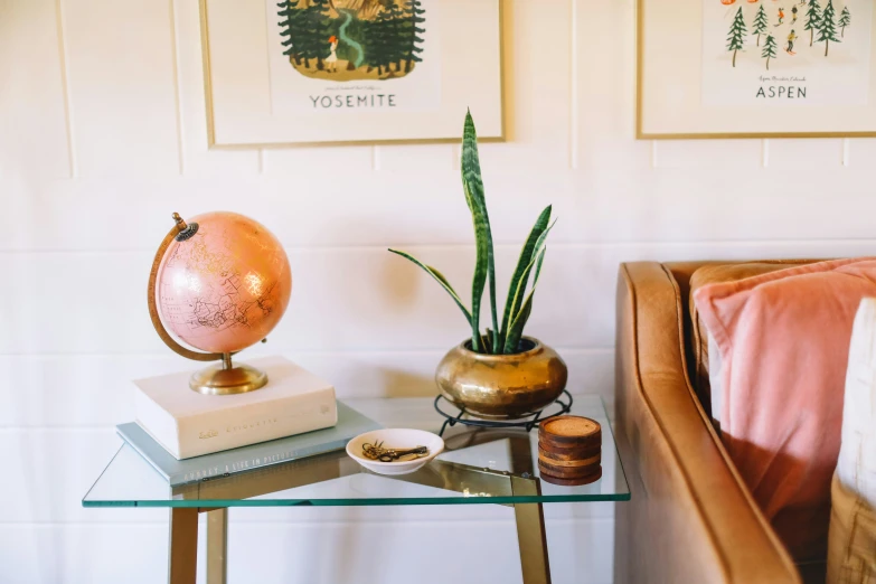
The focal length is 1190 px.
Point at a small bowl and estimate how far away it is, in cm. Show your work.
Location: (395, 443)
Edge pixels: (347, 452), (443, 445)
Span in the image = √((443 − 347)² + (452 − 445)²) = 96 px
True span ≈ 13.1 cm
Distance = focal length × true span / span in the image = 1190 × 13.1 / 96 = 162.4 cm
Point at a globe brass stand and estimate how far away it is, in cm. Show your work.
Location: (213, 374)
Edge pixels: (159, 246), (231, 394)
Span in the image = √((231 − 159)² + (394 − 246)²) = 165 px
True span ≈ 22.9 cm
Distance = focal length × true span / span in the image = 1190 × 22.9 / 165 = 165.2 cm
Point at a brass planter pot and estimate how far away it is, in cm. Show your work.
Location: (502, 379)
Edge pixels: (435, 382), (567, 378)
Span in the image = √((567 − 435)² + (382 − 378)²) = 132 px
True span ≈ 18.3 cm
Distance = focal length × true span / span in the image = 1190 × 18.3 / 132 = 165.0 cm
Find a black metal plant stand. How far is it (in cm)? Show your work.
Location: (502, 423)
Edge pixels: (435, 411), (571, 408)
Span in the image = √((571 − 435)² + (411 − 408)²) = 136 px
True span ≈ 19.7 cm
Distance = focal length × true span / span in the image = 1190 × 19.7 / 136 = 172.4 cm
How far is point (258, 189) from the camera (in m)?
1.898
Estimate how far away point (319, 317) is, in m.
1.940
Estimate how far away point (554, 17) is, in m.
1.833
